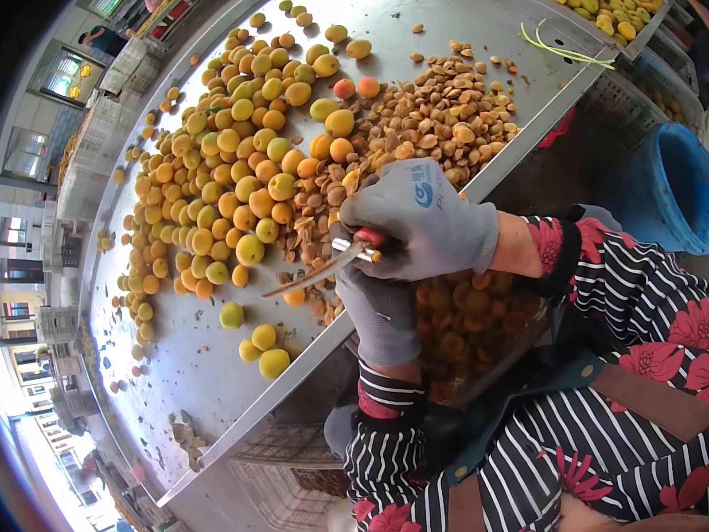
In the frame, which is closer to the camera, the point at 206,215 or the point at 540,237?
the point at 540,237

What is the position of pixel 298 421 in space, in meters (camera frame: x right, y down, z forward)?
(-0.226, 0.570, 0.881)

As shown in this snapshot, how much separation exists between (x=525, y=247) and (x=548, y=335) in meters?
0.32

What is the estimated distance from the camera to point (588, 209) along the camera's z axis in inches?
9.19

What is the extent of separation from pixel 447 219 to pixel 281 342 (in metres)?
0.35

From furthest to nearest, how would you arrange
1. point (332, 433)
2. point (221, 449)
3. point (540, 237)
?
point (221, 449), point (332, 433), point (540, 237)

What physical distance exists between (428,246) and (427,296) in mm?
331

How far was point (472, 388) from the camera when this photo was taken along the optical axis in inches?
18.23

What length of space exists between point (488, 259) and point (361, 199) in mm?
120

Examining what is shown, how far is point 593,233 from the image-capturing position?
17.8 centimetres

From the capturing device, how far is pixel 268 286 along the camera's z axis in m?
0.44

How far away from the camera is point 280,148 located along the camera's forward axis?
40.8 centimetres

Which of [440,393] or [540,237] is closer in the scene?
[540,237]

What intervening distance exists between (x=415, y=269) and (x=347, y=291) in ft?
0.20

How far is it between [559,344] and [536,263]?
21.5cm

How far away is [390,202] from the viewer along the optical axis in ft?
0.60

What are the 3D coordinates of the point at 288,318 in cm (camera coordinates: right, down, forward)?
(-10.7, 8.3, 42.6)

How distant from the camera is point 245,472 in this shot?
2.301ft

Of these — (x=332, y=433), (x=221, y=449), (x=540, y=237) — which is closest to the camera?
(x=540, y=237)

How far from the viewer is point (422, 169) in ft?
0.64

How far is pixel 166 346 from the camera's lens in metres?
0.57

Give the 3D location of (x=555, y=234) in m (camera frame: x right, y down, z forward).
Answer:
(0.174, -0.029, 0.191)

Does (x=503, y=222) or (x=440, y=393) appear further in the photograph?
(x=440, y=393)
